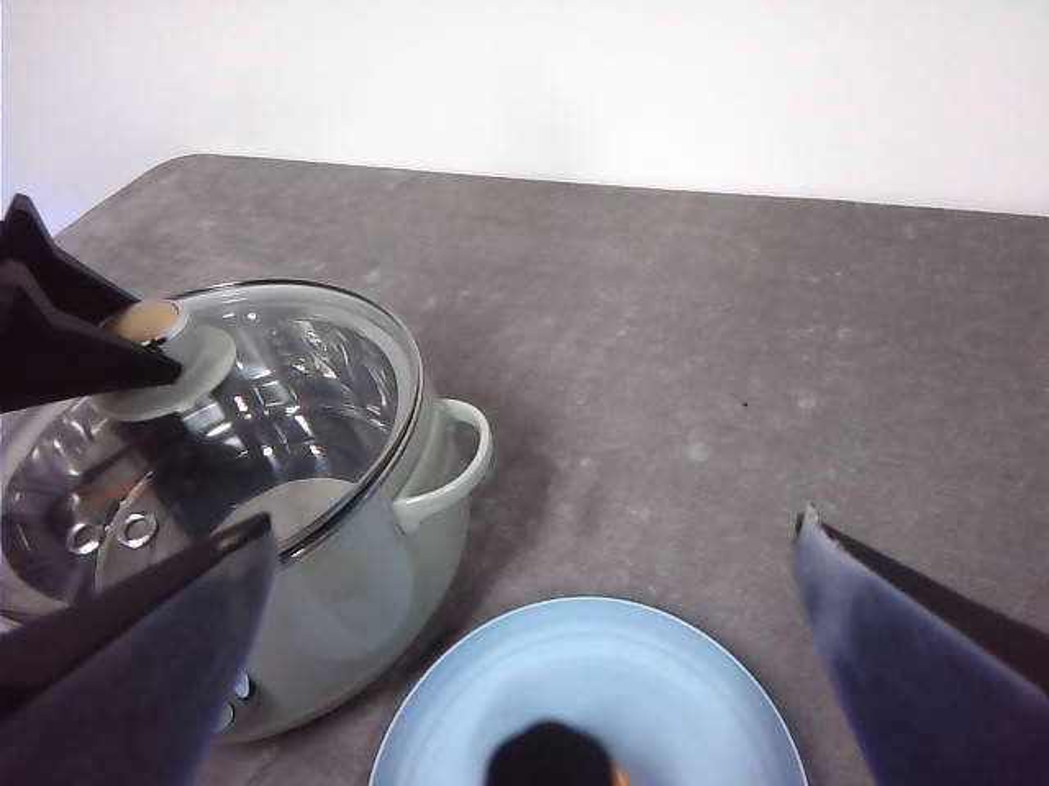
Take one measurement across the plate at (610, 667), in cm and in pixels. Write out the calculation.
Actual size: about 17.4 cm
Edge pixels: (412, 691), (762, 691)
Apparent size = 762 - 412 = 350 px
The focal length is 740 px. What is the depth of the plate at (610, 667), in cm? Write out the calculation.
Depth = focal length * actual size / apparent size = 740 * 17.4 / 350 = 36.8 cm
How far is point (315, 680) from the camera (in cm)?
35.3
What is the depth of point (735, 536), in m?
0.45
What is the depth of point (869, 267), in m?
0.62
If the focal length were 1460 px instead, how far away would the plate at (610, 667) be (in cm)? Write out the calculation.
Depth = focal length * actual size / apparent size = 1460 * 17.4 / 350 = 72.6 cm
